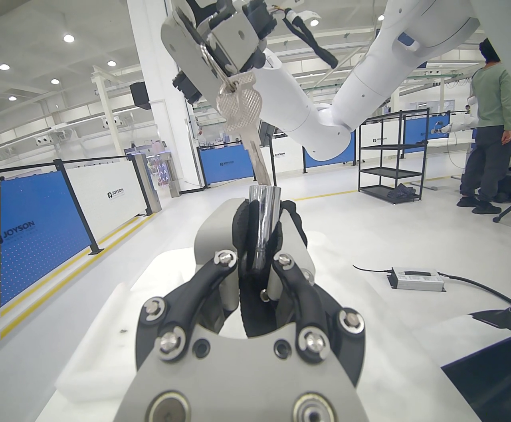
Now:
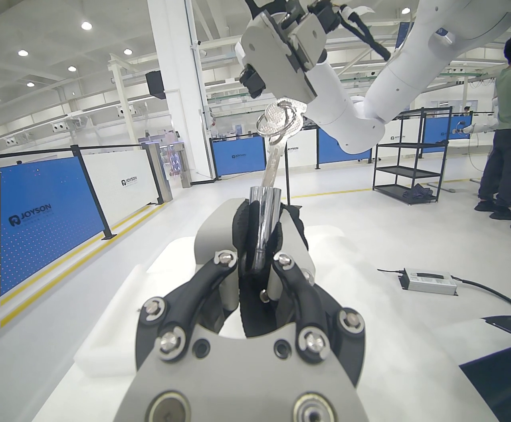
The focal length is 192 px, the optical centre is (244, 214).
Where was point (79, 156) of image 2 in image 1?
[63, 171]
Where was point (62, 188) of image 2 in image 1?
[46, 203]
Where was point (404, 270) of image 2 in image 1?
[392, 269]
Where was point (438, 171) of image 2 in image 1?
[419, 170]
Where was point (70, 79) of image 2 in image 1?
[53, 92]
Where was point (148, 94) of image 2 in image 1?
[133, 105]
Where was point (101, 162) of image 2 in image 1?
[86, 175]
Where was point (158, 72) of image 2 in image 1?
[142, 83]
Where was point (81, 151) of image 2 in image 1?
[65, 165]
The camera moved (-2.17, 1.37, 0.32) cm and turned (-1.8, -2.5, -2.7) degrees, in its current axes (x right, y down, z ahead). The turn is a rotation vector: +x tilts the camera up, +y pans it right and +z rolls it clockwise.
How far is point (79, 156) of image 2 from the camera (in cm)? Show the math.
Same point in image 1: (63, 171)
Lens distortion: too large to triangulate
Depth ≈ 213.4 cm
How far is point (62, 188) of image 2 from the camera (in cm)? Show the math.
Same point in image 1: (46, 203)
Lens distortion: too large to triangulate
Depth ≈ 192.4 cm
